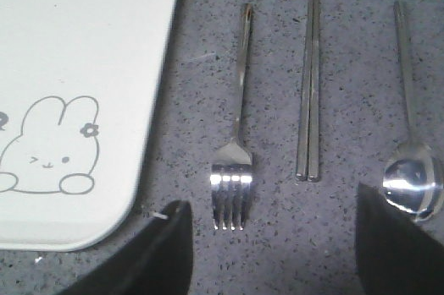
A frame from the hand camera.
**Question:** How much more forward travel do the fingers need to be level with the shiny fork near x=238, y=141? Tell me briefly.
**Answer:** 14.7 cm ahead.

**Question:** Side offset from my fingertips to the shiny fork near x=238, y=141? Tell me briefly.
**Answer:** Close to 2.3 cm to the left.

